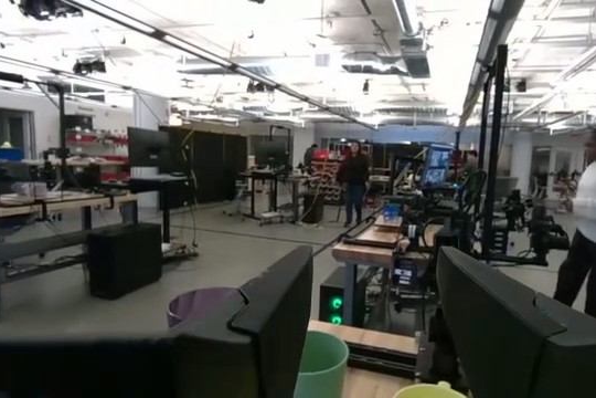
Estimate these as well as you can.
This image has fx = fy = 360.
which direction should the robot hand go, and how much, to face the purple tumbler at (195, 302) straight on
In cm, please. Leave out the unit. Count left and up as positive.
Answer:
18.5, -18.9
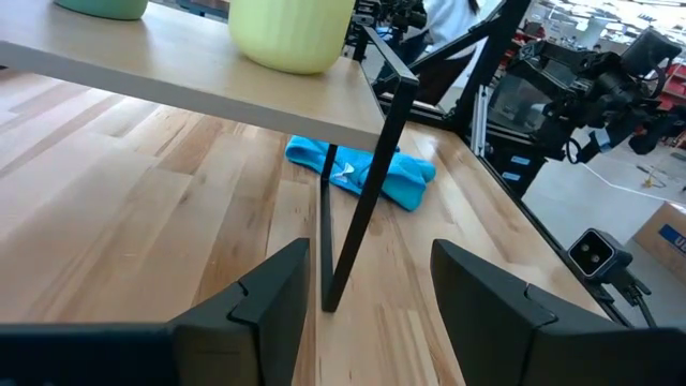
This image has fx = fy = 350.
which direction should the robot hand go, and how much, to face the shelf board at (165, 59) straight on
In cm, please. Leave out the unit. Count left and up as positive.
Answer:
11.3, 6.2
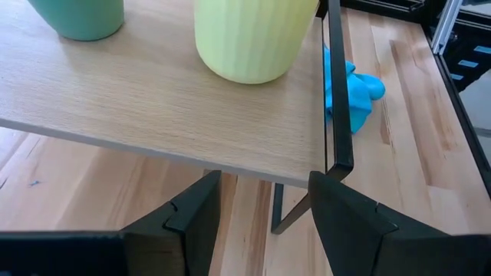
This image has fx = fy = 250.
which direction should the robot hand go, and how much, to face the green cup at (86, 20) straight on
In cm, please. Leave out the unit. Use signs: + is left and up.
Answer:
13.1, 7.7
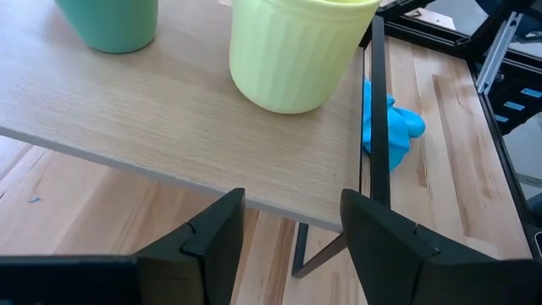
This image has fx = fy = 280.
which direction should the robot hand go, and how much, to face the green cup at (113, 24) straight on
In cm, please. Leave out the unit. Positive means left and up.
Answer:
11.9, 7.6
